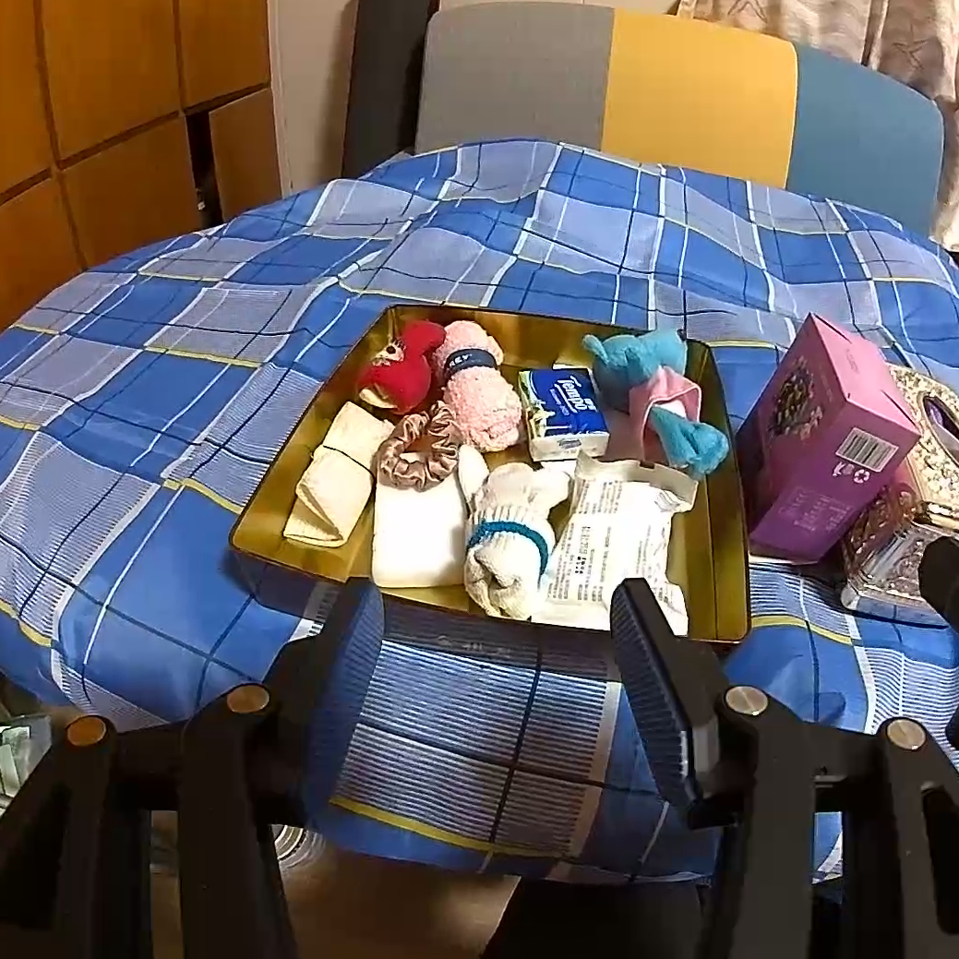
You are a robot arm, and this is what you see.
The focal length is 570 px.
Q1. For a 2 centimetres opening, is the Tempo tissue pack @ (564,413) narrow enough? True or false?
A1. false

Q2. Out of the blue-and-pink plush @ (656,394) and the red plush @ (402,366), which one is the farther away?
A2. the red plush

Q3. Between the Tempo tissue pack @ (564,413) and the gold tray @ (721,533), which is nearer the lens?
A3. the gold tray

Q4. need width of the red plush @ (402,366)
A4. 4.4 centimetres

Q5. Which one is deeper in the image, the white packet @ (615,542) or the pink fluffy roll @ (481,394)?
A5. the pink fluffy roll

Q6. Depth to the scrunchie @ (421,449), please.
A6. 37.2 centimetres

